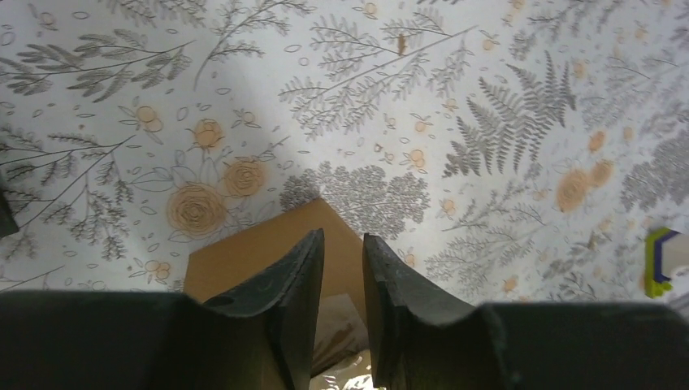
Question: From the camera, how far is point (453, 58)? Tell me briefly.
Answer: The image puts point (453, 58) at a depth of 28 centimetres.

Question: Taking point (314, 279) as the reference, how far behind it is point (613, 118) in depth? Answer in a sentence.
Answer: The depth of point (613, 118) minus the depth of point (314, 279) comes out to 24 centimetres.

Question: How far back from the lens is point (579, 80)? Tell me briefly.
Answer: Judging by eye, point (579, 80) is 33 centimetres from the camera.

